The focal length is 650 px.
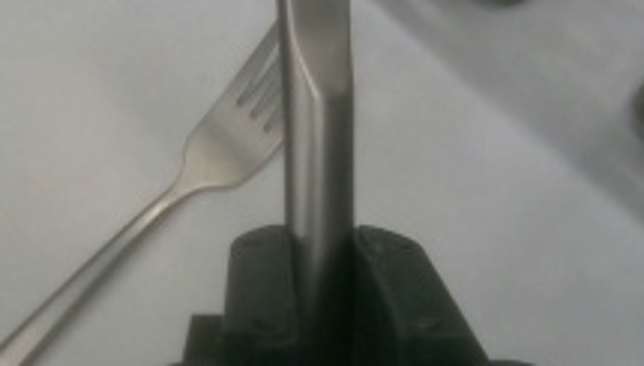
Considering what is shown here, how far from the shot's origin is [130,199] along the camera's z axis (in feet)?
0.63

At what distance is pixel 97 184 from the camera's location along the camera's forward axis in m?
0.19

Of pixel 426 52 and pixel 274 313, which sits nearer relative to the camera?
pixel 274 313

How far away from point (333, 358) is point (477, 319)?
0.10 m

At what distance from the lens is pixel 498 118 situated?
7.71 inches

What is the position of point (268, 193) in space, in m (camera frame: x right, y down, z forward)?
(-0.016, 0.003, 0.192)

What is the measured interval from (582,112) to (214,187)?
108mm

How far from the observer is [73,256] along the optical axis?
18.8cm

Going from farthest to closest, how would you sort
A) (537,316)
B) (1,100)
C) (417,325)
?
(1,100)
(537,316)
(417,325)

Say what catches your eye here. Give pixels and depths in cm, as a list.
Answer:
- metal handle [319, 175]: 8.5 cm

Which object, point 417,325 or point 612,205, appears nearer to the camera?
point 417,325

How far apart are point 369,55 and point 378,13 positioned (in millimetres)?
14

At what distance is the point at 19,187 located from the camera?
0.19m

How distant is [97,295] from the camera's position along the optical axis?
184mm

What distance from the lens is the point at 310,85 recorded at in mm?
83

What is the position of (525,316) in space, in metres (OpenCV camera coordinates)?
(0.055, 0.037, 0.181)

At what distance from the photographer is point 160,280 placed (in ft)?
0.61

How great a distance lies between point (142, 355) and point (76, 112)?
0.08 meters
